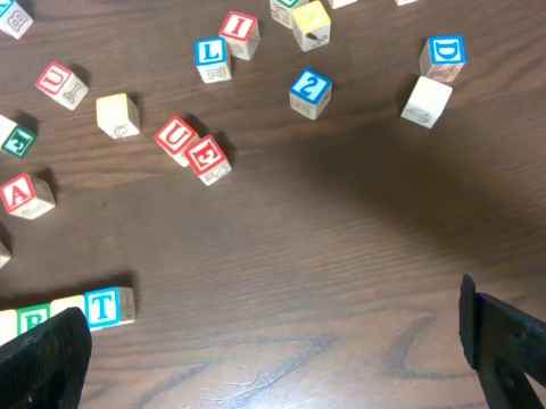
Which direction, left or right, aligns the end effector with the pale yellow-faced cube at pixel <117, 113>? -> left
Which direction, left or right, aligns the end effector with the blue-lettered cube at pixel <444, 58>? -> right
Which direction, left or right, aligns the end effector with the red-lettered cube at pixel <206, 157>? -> left
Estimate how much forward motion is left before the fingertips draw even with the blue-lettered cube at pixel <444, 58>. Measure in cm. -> 28.8 cm
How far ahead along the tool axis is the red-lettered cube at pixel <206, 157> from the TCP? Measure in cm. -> 24.5 cm
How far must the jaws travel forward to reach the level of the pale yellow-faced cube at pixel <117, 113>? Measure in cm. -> 28.1 cm
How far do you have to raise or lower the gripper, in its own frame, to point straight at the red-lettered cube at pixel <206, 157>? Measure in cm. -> 2.9 cm down
